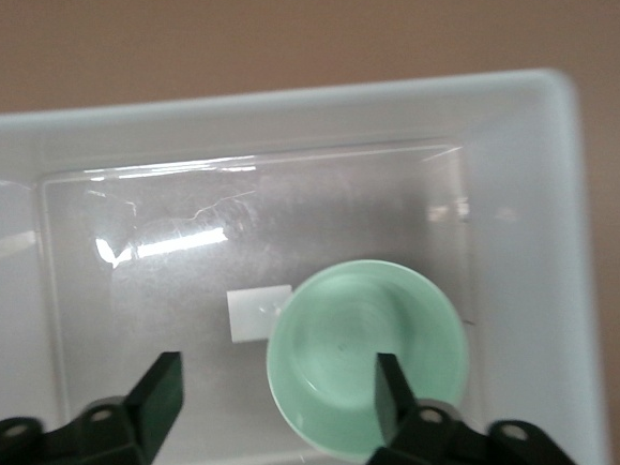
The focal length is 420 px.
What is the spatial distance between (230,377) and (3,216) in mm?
180

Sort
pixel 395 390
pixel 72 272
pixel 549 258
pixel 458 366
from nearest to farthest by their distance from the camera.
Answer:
1. pixel 395 390
2. pixel 549 258
3. pixel 458 366
4. pixel 72 272

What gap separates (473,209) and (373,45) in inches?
5.40

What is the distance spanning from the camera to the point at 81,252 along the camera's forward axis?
281 mm

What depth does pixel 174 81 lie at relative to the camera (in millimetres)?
285

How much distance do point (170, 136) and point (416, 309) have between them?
19.3cm

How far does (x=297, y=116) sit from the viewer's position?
21.7 cm

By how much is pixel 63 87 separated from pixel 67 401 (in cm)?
21.6

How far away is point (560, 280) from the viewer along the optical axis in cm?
21.4

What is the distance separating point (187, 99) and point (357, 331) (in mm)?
202

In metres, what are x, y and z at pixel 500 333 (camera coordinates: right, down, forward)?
(0.128, 0.068, 0.281)

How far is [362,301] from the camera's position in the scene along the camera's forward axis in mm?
296

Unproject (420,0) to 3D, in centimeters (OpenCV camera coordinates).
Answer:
(8.0, -16.8, 29.7)

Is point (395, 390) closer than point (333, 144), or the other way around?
point (395, 390)

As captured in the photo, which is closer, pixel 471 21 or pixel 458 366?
pixel 458 366

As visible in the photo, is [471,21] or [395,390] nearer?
[395,390]

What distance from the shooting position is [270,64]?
0.290 m

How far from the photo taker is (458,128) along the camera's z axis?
0.278 metres

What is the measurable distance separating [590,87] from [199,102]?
28.7cm

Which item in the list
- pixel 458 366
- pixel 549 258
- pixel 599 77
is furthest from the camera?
pixel 599 77

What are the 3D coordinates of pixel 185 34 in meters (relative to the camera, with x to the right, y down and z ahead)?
(-0.087, -0.138, 0.286)

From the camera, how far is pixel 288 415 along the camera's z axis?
257 mm

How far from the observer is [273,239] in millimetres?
291
